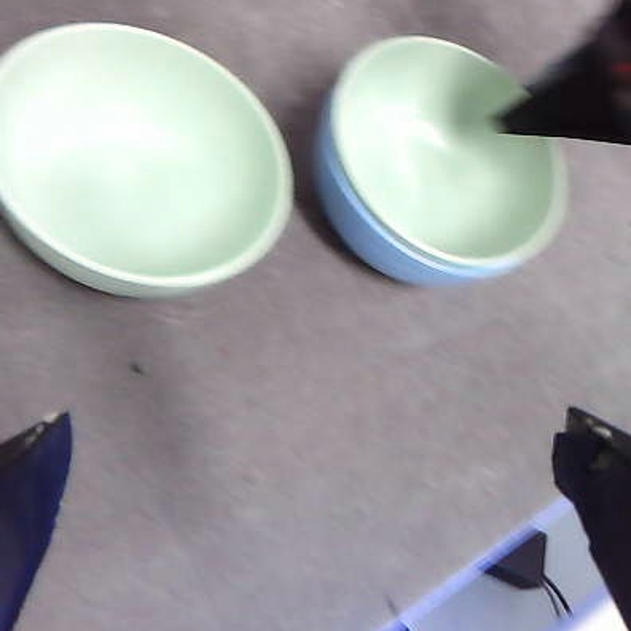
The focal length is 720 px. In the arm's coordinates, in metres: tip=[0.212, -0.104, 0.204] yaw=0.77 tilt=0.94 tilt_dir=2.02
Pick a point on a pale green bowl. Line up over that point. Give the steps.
Pale green bowl: at (134, 161)
Going straight down, the gripper lands at: (123, 587)
Offset right in the picture ≈ -0.022 m
Offset up in the picture ≈ 0.205 m
Picture right, in the arm's axes = (cos(yaw), sin(yaw)) = (cos(0.77), sin(0.77)) = (0.718, 0.696)
Picture up, in the arm's axes = (-sin(yaw), cos(yaw)) = (-0.696, 0.718)
Move = offset right · picture right + offset up · picture up = -0.022 · (0.718, 0.696) + 0.205 · (-0.696, 0.718) = (-0.158, 0.132) m
Goal = tip + move = (0.212, -0.104) + (-0.158, 0.132) = (0.054, 0.028) m
Length of the move = √((-0.158)² + 0.132²) = 0.206 m
Already lined up (within 0.02 m)? 0.206 ≥ 0.02, so no
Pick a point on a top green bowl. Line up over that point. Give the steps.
Top green bowl: at (474, 193)
Going straight down, the gripper lands at: (123, 587)
Offset right in the picture ≈ 0.183 m
Offset up in the picture ≈ 0.235 m
Picture right, in the arm's axes = (cos(yaw), sin(yaw)) = (cos(0.77), sin(0.77)) = (0.718, 0.696)
Picture up, in the arm's axes = (-sin(yaw), cos(yaw)) = (-0.696, 0.718)
Move = offset right · picture right + offset up · picture up = 0.183 · (0.718, 0.696) + 0.235 · (-0.696, 0.718) = (-0.032, 0.296) m
Goal = tip + move = (0.212, -0.104) + (-0.032, 0.296) = (0.180, 0.192) m
Length of the move = √((-0.032)² + 0.296²) = 0.298 m
Already lined up (within 0.02 m)? 0.298 ≥ 0.02, so no
